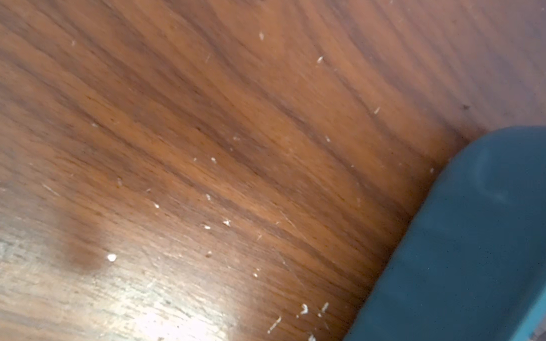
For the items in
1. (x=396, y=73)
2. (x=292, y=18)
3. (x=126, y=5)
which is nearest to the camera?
(x=126, y=5)

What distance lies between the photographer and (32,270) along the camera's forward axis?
0.103 meters

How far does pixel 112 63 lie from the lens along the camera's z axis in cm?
10.1

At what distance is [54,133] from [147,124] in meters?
0.029

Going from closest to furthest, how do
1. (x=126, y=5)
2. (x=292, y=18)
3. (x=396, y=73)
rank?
1. (x=126, y=5)
2. (x=292, y=18)
3. (x=396, y=73)

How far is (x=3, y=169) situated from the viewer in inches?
3.67

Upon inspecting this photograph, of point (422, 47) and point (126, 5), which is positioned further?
point (422, 47)

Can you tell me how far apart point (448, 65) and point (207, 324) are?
14.4 cm

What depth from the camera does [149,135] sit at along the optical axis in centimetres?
11.0

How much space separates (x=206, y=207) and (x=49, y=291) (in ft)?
0.206

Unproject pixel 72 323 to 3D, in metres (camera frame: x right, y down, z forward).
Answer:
(-0.075, 0.054, 0.113)

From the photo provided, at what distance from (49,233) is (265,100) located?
0.088 metres

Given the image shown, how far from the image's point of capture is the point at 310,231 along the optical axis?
14.8 centimetres

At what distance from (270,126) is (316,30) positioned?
3.6 centimetres

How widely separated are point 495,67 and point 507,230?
7.9 centimetres

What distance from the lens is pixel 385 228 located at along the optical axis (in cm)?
16.4

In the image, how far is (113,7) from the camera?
9.7cm

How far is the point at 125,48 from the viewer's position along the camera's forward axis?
0.101 m

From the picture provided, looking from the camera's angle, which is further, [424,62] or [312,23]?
[424,62]

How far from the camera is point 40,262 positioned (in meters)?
0.104

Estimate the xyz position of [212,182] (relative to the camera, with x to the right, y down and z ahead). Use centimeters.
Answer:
(-2.4, 0.5, 12.4)

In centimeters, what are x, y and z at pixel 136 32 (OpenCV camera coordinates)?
(-4.3, -4.1, 10.2)

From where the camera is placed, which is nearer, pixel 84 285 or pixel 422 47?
pixel 84 285
